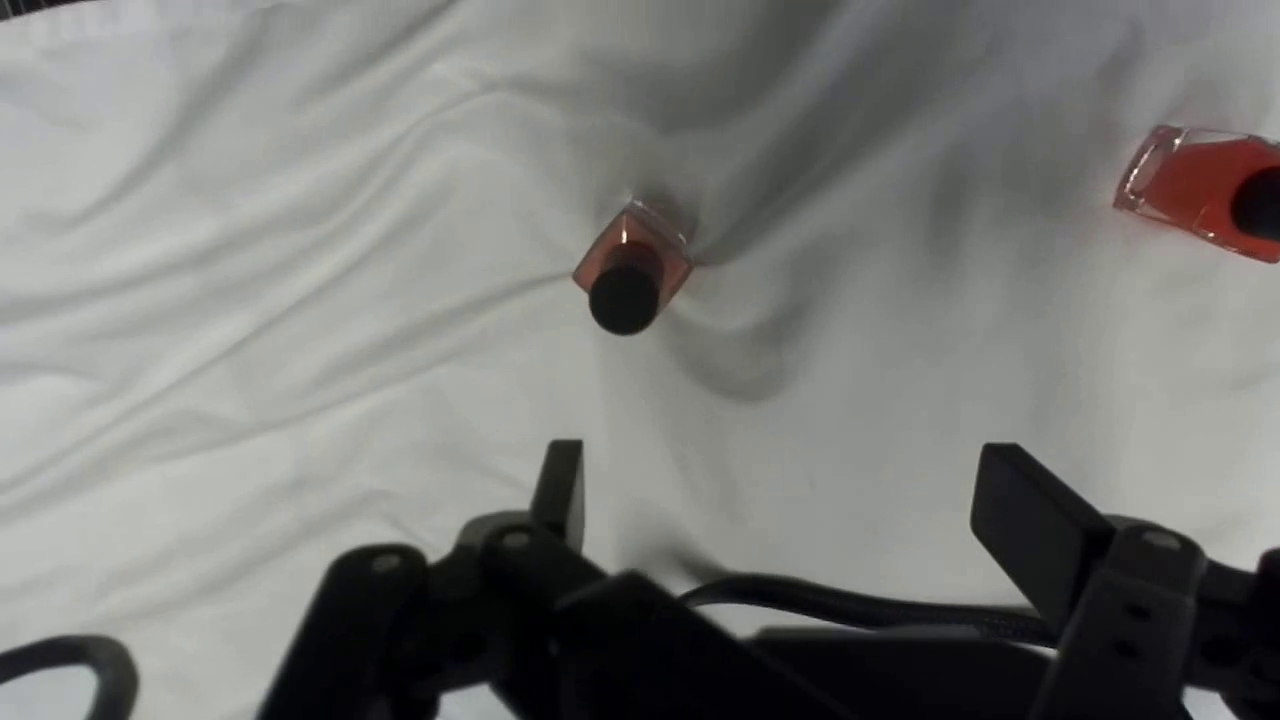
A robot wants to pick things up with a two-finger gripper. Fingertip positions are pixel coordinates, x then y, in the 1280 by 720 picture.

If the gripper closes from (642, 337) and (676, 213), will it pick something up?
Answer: Yes

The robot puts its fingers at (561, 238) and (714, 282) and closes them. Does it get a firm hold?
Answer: Yes

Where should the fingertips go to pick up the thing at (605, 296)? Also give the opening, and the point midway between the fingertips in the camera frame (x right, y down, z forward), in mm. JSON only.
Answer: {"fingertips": [[532, 254], [734, 301]], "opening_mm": 61, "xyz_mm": [-3, -26, 216]}

